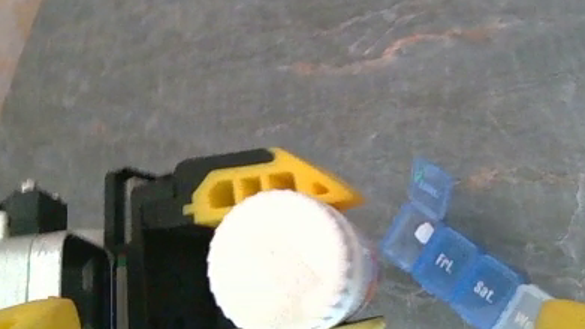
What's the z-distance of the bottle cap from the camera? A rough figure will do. 16 cm.
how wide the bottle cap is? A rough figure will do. 4 cm.
